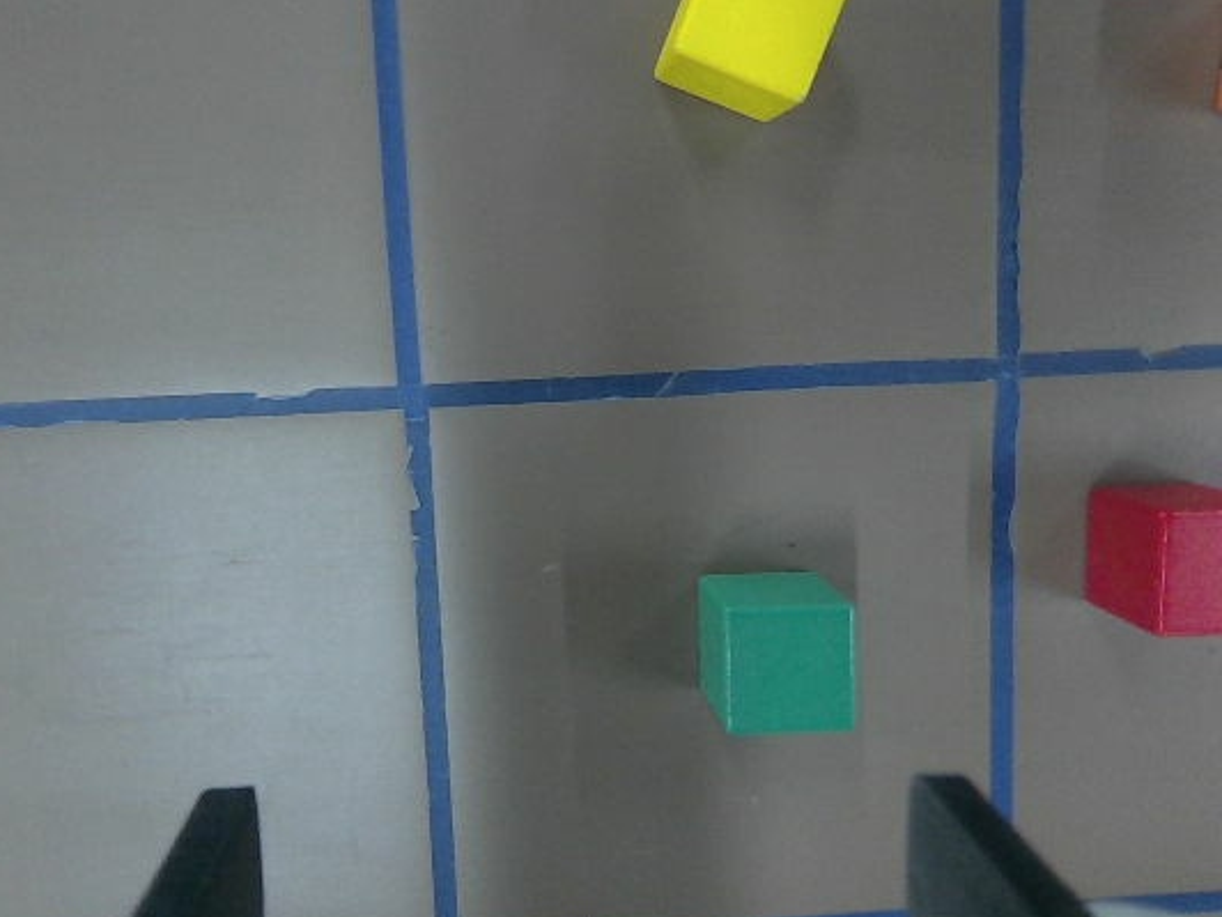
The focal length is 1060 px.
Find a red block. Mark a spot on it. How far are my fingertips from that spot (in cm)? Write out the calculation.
Where the fingertips would meet: at (575, 804), depth ≈ 16.0 cm
Red block: at (1154, 573), depth ≈ 40.1 cm
Forward = object depth - fingertip depth = 40.1 - 16.0 = 24.1 cm
Right of the fingertips ≈ 23.7 cm
Down from the fingertips ≈ 0.0 cm
Distance = √(forward² + right² + down²) = √(24.1² + 23.7² + 0.0²) = 33.8 cm
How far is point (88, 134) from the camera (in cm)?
41.9
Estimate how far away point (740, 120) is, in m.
0.42
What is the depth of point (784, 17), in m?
0.37
